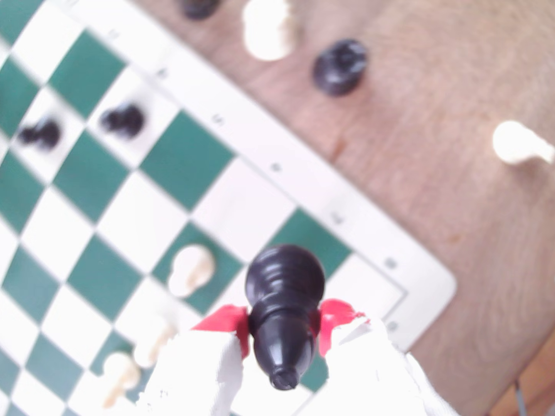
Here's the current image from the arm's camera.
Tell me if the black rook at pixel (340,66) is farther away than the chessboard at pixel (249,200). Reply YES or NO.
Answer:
NO
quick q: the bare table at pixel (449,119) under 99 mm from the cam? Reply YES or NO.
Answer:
NO
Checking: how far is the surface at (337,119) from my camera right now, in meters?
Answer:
0.221
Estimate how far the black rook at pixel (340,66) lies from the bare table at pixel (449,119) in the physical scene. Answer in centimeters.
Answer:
7.8
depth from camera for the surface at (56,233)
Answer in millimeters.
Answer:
233
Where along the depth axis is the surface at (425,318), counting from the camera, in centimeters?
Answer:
23.1
